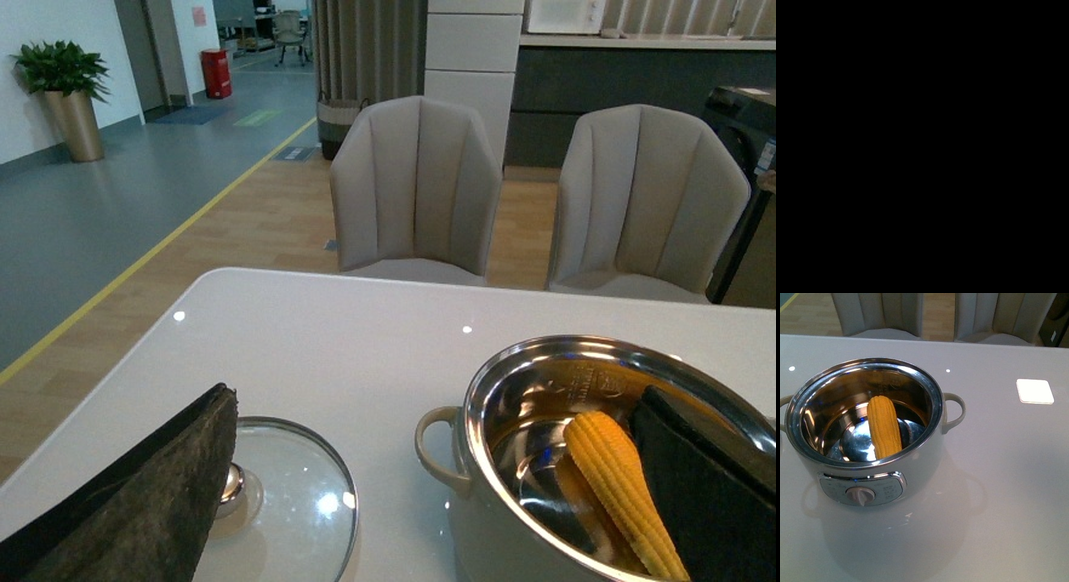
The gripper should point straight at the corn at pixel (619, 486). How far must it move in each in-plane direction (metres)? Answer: right: 0.182 meters and down: 0.261 meters
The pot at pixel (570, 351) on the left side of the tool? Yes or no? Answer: no
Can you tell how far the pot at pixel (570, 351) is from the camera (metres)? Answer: 0.451 meters
